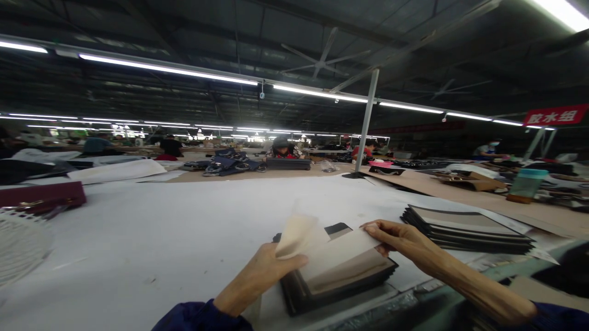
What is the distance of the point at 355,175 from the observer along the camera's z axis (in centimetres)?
117.3

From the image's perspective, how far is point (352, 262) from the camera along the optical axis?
23.7 cm

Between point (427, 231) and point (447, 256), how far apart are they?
275mm

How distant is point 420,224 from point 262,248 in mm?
486

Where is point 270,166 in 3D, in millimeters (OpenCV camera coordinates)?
(-217, -16, 1438)

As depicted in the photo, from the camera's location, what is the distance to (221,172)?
1.109 meters

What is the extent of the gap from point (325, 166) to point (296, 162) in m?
0.305

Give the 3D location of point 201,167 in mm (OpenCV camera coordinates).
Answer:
(-815, 3, 1294)

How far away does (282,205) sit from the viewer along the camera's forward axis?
607 millimetres

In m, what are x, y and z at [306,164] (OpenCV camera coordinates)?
(0.151, -0.047, 1.522)

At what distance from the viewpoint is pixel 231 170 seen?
45.87 inches

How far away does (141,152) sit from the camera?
427.2 cm

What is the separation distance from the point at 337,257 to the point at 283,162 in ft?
4.241

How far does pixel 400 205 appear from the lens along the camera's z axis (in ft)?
2.062

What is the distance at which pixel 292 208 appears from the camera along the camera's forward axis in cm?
58.6

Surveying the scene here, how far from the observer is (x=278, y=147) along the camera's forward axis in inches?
63.09
